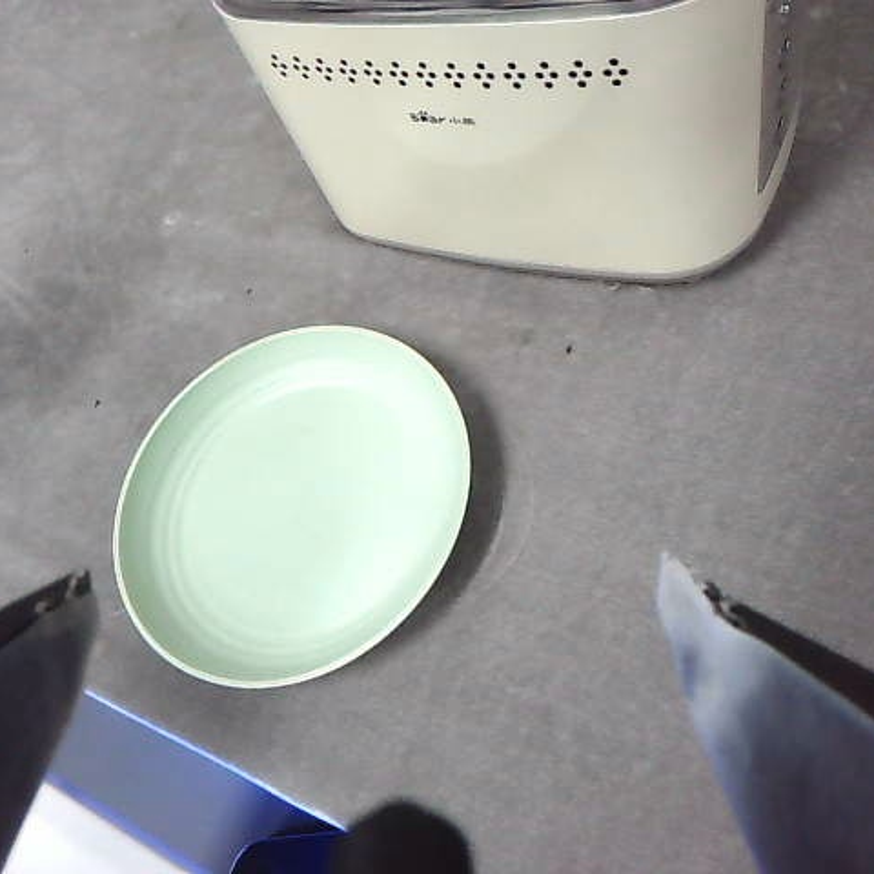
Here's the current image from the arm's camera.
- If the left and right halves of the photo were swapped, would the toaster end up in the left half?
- Yes.
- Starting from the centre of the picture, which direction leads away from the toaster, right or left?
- Left.
